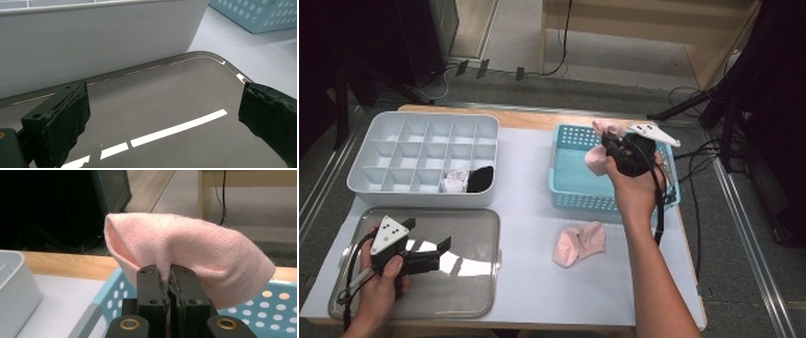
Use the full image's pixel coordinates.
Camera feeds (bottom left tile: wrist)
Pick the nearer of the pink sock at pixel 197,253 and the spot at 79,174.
pink sock at pixel 197,253
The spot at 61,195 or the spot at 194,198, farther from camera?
spot at 194,198
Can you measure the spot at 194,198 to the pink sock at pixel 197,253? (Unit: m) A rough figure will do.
2.1
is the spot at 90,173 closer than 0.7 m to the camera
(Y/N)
N.
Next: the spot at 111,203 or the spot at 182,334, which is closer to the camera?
spot at 182,334
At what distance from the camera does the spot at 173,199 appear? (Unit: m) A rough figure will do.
2.1
